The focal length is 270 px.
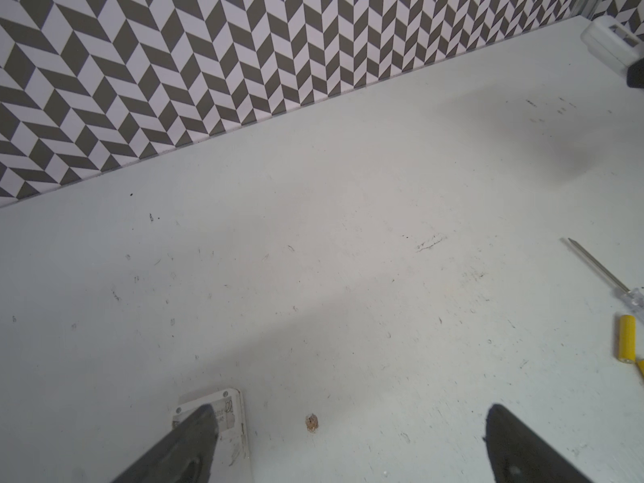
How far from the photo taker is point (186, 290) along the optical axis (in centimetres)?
29.2

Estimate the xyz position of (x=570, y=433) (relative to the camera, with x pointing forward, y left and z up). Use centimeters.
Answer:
(19.3, -20.1, -14.5)

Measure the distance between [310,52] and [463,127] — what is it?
250 millimetres

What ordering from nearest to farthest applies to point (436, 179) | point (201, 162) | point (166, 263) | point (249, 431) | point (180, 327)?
point (249, 431) → point (180, 327) → point (166, 263) → point (436, 179) → point (201, 162)

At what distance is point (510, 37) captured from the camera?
0.540m

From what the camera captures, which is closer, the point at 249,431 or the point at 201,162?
the point at 249,431

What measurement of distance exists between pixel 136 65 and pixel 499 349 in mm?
500

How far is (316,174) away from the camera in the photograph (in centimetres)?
36.9

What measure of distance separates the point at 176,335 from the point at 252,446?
12.1 centimetres

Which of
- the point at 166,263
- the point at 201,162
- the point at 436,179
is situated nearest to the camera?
the point at 166,263

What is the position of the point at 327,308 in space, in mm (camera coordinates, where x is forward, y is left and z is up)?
(267, -8, -64)

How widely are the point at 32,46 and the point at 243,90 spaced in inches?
8.36

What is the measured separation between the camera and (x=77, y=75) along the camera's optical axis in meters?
0.351

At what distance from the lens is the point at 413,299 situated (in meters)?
0.265

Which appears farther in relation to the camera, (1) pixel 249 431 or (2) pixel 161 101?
(2) pixel 161 101

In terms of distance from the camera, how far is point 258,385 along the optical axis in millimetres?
235

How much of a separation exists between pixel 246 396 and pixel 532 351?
0.259 metres

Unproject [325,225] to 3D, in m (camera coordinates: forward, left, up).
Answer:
(0.322, -0.007, 0.016)

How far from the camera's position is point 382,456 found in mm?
199

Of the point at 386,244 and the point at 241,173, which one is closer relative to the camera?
the point at 386,244

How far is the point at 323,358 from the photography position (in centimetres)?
24.2

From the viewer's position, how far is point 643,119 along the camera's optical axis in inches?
15.12

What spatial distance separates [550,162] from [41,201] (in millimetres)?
662
